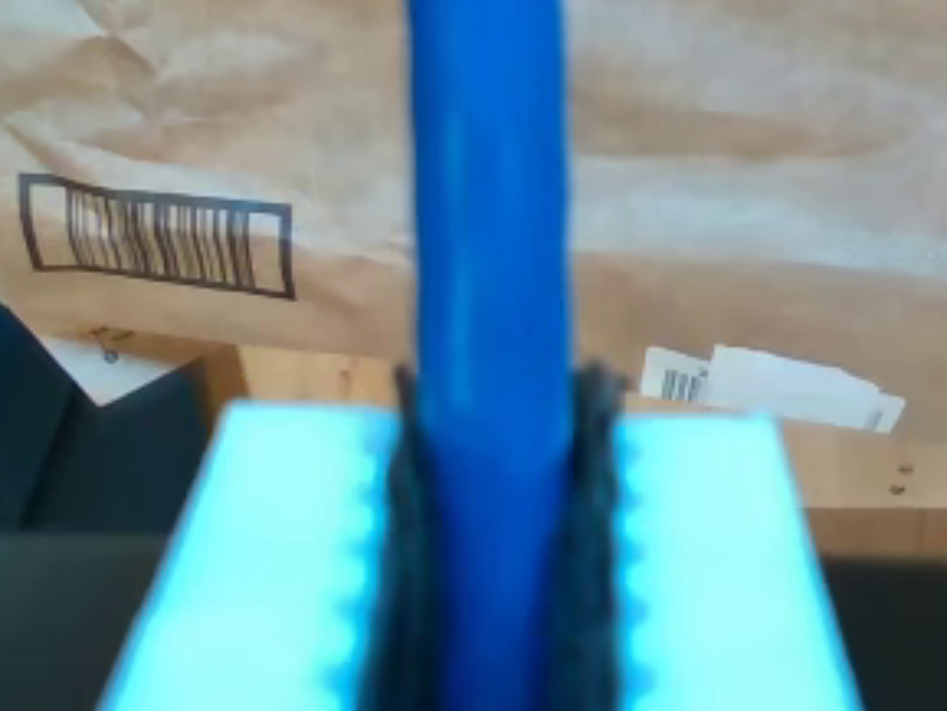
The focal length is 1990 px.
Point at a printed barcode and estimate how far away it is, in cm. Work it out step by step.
Location: (198, 240)
Edges: (22, 220), (289, 251)
Apparent size = sqrt((289 - 22)^2 + (251 - 220)^2) = 269 px
True size: about 7.3 cm
Distance = focal length * true size / apparent size = 1990 * 7.3 / 269 = 54.0 cm
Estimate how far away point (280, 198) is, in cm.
56.1
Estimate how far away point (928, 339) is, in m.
0.573
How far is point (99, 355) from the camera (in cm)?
61.3
